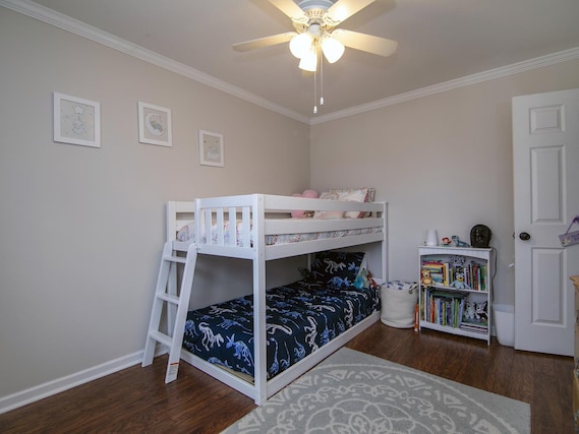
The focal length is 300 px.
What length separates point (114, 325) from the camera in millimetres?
2195

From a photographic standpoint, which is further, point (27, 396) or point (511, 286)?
point (511, 286)

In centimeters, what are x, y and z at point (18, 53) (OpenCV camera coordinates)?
(-164, -99, 183)

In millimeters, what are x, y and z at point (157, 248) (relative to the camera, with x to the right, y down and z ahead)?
(-1074, 256, 2435)

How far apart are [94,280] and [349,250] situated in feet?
8.79

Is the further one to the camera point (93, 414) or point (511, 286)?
point (511, 286)

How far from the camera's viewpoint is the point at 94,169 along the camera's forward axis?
6.91 feet

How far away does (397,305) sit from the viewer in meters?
2.95

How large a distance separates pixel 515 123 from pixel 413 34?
1121mm

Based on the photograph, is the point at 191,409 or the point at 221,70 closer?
the point at 191,409

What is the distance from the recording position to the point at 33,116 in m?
1.87

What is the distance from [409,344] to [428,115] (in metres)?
2.27

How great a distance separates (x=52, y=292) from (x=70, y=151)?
3.04 feet

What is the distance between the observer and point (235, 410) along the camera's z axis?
1739mm

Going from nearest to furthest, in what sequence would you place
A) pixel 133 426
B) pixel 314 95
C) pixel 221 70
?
pixel 133 426 < pixel 221 70 < pixel 314 95

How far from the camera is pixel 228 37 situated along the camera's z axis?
7.19 feet

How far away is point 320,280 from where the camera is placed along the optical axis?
3.56 m

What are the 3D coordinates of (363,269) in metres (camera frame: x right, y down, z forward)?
(0.83, 0.59, 3.31)

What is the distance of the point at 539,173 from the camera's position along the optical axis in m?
2.33

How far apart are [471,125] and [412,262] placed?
1.50 meters

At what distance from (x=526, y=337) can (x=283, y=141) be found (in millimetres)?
3042

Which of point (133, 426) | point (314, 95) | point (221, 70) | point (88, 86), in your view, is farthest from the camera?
point (314, 95)

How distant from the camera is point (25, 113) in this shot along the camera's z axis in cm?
185
